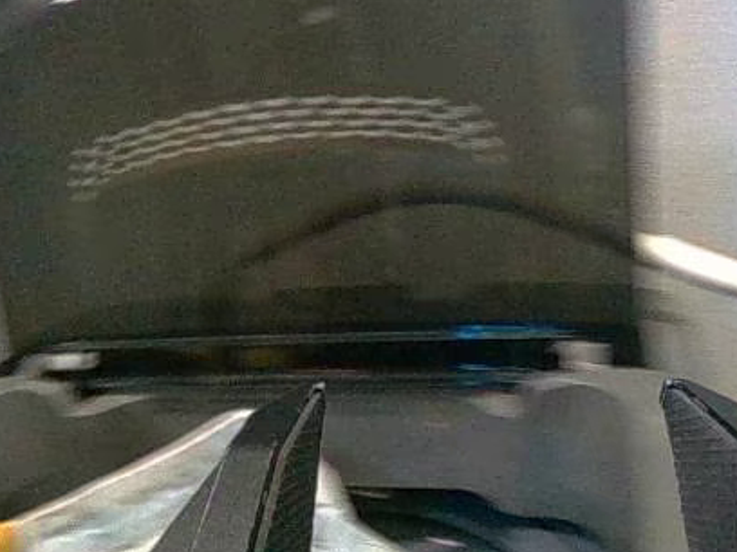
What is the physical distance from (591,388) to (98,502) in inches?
10.61

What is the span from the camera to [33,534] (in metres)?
0.390

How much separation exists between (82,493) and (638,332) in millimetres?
311

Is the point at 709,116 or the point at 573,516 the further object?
the point at 709,116

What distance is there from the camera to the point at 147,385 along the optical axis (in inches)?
18.31

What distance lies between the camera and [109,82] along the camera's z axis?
43.8cm

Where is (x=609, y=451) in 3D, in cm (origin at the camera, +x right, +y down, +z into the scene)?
(10.6, 7.8, 31.2)

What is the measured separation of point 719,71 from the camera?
466 mm

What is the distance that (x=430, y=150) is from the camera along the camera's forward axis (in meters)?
0.390

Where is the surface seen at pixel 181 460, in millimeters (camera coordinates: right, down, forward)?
(-100, 100, 393)

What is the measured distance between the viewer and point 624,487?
295 mm

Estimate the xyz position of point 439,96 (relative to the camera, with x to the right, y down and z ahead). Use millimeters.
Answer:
(37, -92, 380)

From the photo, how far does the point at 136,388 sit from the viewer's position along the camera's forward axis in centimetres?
46.2

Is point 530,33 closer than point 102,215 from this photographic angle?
Yes

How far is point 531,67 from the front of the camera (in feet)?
1.176

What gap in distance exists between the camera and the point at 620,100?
1.129 ft

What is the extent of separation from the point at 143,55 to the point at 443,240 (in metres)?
0.201

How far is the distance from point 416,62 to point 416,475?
22.1cm

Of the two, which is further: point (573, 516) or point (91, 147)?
point (91, 147)

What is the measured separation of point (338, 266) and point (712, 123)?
0.267 metres

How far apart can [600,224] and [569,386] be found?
84mm
